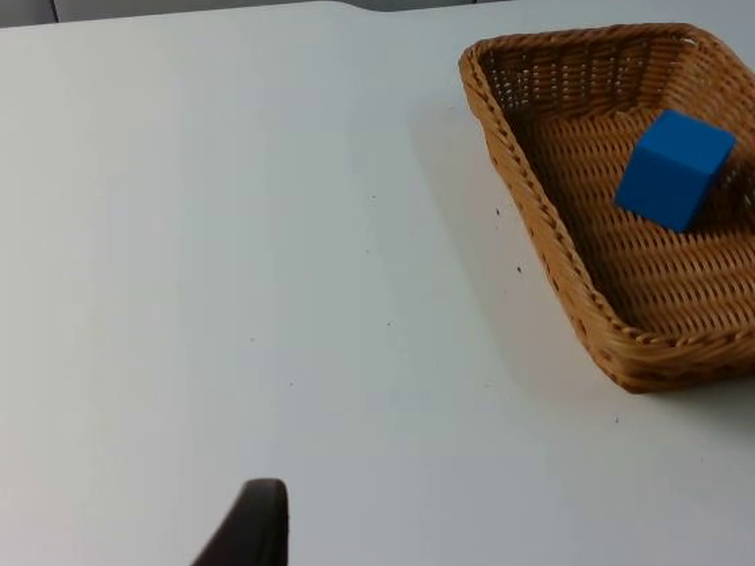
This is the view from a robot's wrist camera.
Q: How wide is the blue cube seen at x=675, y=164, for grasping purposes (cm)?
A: ~5 centimetres
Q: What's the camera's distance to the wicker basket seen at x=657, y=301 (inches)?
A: ~20 inches
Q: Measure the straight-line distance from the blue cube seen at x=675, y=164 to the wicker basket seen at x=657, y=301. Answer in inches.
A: ~3 inches
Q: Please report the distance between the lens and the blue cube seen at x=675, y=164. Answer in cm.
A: ~52 centimetres
